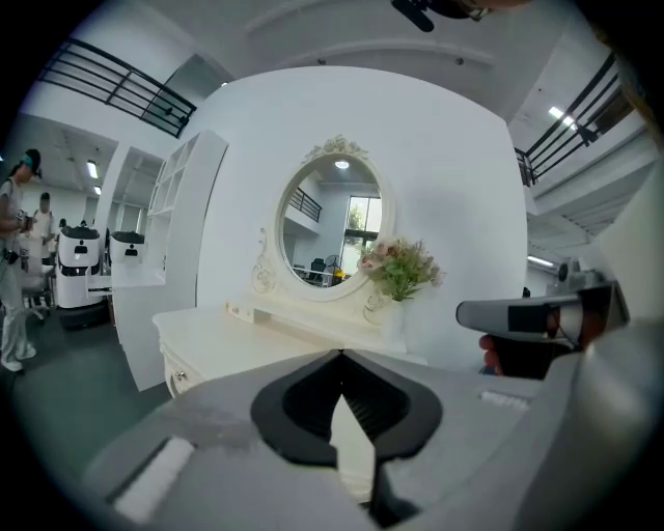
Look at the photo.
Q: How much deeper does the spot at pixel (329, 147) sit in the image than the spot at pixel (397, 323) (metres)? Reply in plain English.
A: Estimated 0.145 metres.
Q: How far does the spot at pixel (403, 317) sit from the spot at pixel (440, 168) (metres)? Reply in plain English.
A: ~0.616 metres
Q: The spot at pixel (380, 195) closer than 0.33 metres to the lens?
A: No.
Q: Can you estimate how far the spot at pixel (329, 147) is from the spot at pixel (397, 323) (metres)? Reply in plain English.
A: Straight line: 0.750 metres.
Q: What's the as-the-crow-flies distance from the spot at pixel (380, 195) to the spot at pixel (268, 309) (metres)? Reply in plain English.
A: The distance is about 0.608 metres.
